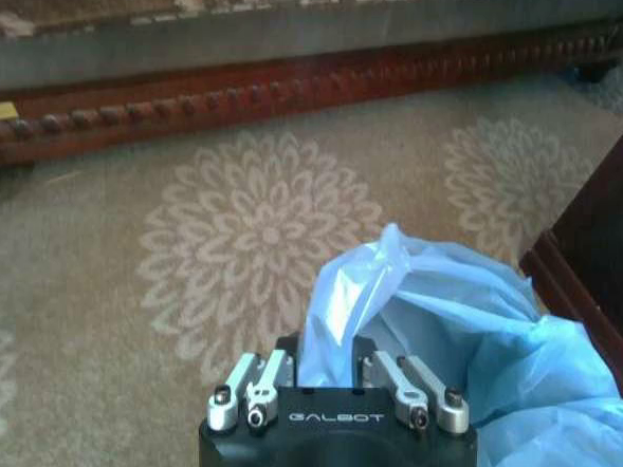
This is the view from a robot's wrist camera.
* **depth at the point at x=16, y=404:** 440 mm
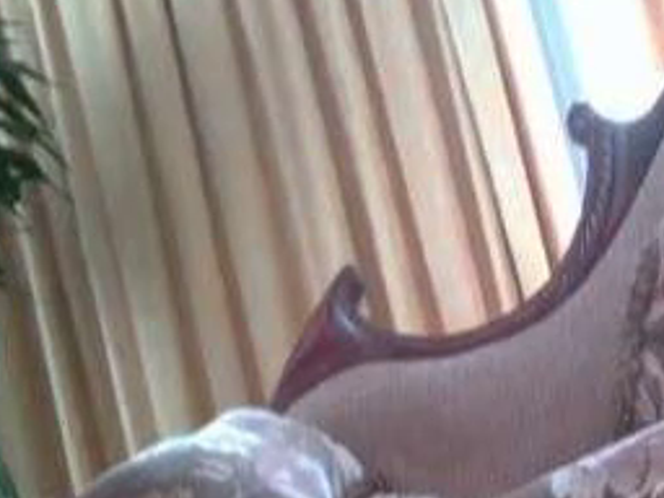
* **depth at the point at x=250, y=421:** 1476 mm
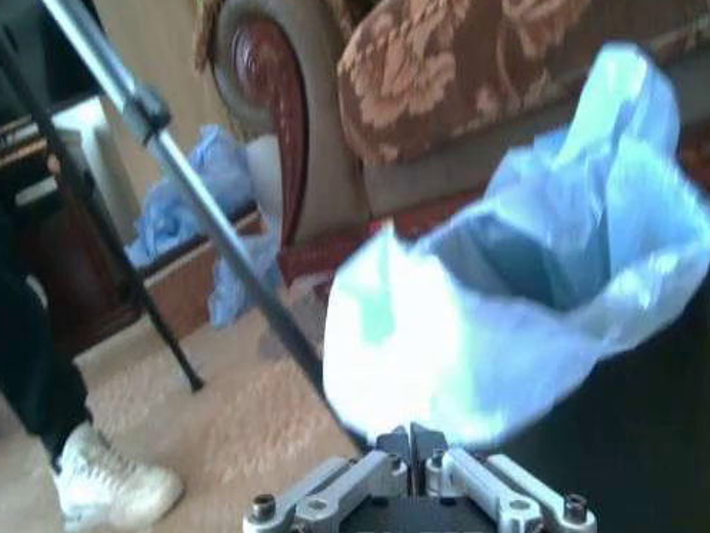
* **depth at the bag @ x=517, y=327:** 241 mm
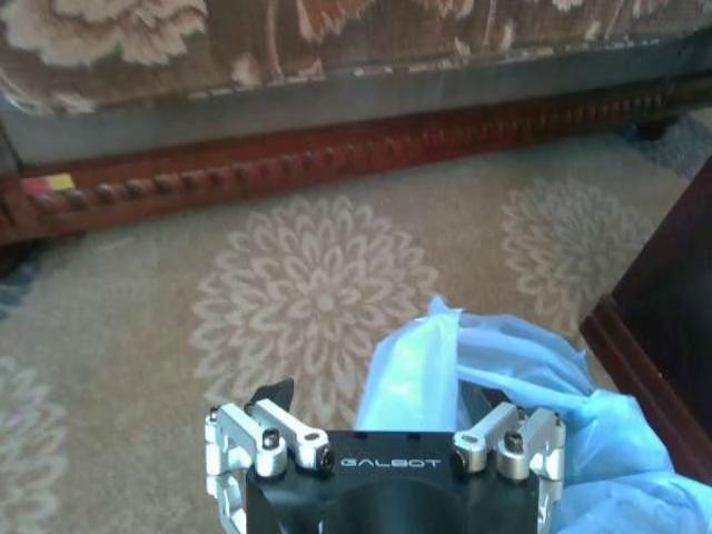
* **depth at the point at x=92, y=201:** 549 mm
